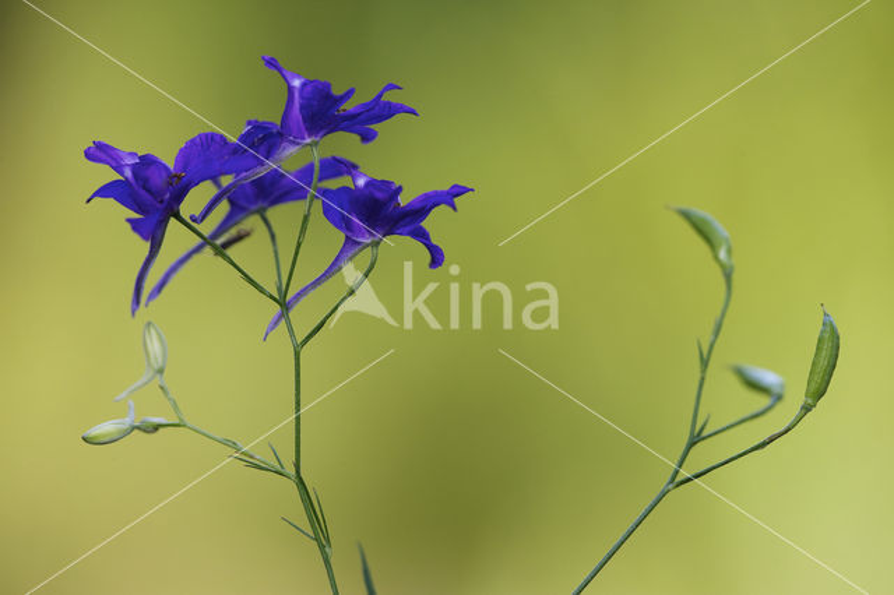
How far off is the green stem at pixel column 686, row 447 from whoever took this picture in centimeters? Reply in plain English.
Roughly 17 centimeters.

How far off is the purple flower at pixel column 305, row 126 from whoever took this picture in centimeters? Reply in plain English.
Roughly 19 centimeters.

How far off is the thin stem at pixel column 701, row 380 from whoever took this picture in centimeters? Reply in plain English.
Roughly 17 centimeters.

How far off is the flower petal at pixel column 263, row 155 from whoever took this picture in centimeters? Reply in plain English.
Roughly 19 centimeters.

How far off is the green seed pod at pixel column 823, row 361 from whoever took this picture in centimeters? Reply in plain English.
Roughly 17 centimeters.

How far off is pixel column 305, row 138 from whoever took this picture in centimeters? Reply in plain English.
Roughly 19 centimeters.

